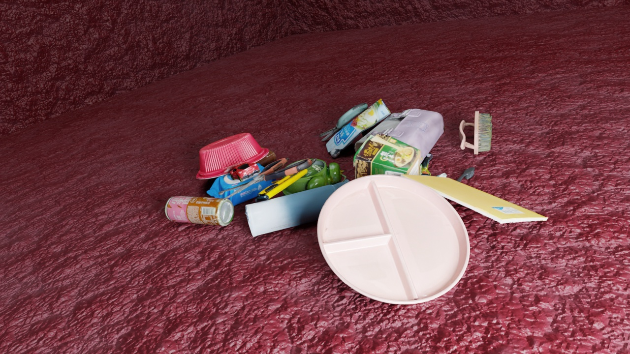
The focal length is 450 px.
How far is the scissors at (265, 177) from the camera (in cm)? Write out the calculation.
Opposite edges: (218, 193), (312, 162)
Actual size across the view ≈ 21.0 cm
Size in the image = √((312 - 218)² + (193 - 162)²) = 99 px
Depth = focal length × actual size / size in the image = 450 × 21.0 / 99 = 95.5 cm
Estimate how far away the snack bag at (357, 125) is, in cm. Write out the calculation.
Opposite edges: (327, 151), (385, 105)
Actual size across the view ≈ 19.1 cm
Size in the image = √((385 - 327)² + (151 - 105)²) = 74 px
Depth = focal length × actual size / size in the image = 450 × 19.1 / 74 = 116.1 cm
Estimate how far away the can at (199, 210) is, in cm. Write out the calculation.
Opposite edges: (165, 207), (233, 213)
Actual size across the view ≈ 14.6 cm
Size in the image = √((233 - 165)² + (213 - 207)²) = 68 px
Depth = focal length × actual size / size in the image = 450 × 14.6 / 68 = 96.6 cm
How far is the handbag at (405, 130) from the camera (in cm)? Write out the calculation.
Opposite edges: (355, 148), (442, 117)
Actual size across the view ≈ 21.5 cm
Size in the image = √((442 - 355)² + (148 - 117)²) = 92 px
Depth = focal length × actual size / size in the image = 450 × 21.5 / 92 = 105.2 cm
